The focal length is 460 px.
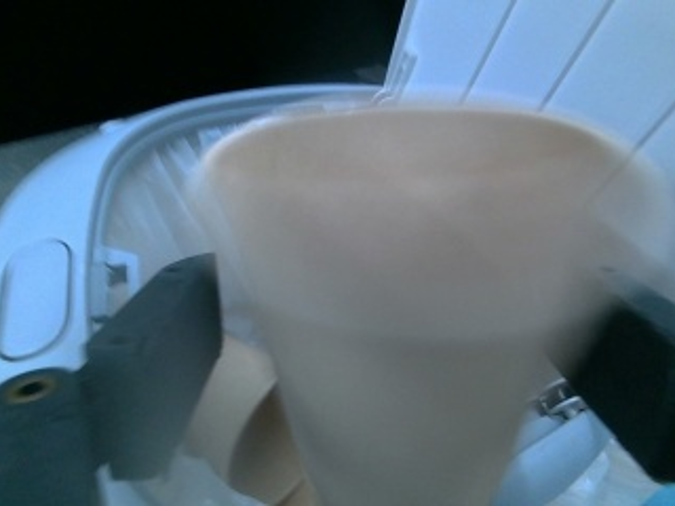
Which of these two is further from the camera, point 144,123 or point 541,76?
point 144,123

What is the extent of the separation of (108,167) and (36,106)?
3.885 ft

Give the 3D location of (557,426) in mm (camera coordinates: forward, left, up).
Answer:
(109, -53, -42)

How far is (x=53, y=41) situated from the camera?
988 mm

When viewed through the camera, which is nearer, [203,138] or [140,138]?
[140,138]

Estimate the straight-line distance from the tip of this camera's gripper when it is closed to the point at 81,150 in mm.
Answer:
136

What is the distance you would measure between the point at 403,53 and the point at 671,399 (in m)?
0.174

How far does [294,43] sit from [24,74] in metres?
0.618

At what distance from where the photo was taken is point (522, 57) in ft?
0.473

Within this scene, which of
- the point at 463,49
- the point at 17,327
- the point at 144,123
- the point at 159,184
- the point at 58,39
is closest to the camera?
the point at 17,327

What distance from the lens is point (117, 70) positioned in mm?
1072

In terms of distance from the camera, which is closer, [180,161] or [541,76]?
[541,76]

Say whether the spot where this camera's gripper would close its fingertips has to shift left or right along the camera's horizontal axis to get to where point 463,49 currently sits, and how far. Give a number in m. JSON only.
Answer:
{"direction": "right", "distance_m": 0.037}

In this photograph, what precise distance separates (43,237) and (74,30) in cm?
105.8

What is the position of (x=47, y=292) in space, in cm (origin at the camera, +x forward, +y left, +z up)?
(13.9, 8.8, -1.2)

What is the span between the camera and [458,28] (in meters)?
0.168

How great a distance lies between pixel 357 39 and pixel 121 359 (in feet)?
3.837

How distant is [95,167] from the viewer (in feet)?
0.560

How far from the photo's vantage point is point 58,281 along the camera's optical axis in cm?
14.0

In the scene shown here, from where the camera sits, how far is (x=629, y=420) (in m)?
0.073

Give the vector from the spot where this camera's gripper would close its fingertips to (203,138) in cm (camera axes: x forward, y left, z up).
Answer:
(9.8, 7.1, 5.9)

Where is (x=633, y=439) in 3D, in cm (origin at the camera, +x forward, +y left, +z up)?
(7.2, -4.7, -3.0)

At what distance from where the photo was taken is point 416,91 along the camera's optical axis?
0.199 meters

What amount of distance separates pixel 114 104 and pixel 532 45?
1228mm

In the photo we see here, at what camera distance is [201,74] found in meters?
1.115

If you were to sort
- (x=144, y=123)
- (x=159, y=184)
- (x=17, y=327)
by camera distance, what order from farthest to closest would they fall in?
(x=159, y=184) → (x=144, y=123) → (x=17, y=327)
